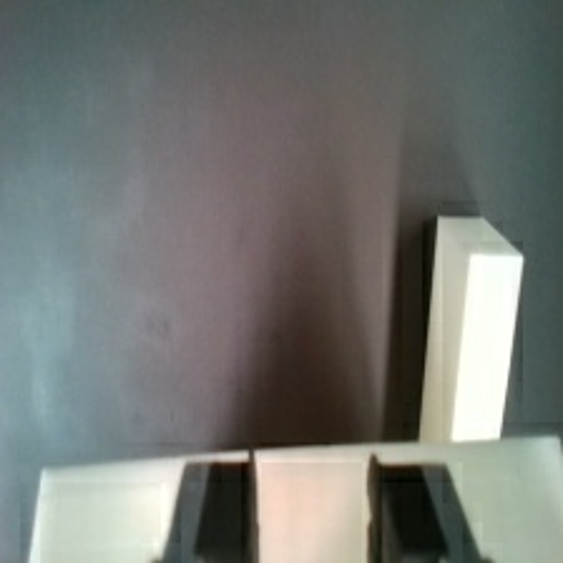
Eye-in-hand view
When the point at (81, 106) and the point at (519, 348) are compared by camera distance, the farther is the point at (519, 348).
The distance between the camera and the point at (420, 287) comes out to 18.0 cm.
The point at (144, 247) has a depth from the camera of 17.2 cm.
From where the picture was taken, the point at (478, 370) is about 15.5 cm away.
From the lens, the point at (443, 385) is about 16.8 cm away.
